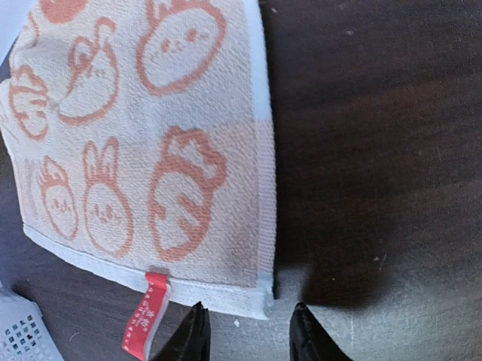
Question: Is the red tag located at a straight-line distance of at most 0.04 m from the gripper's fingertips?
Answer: No.

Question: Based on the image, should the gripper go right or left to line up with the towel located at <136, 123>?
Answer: Left.

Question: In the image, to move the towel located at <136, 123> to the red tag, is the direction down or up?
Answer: Down.

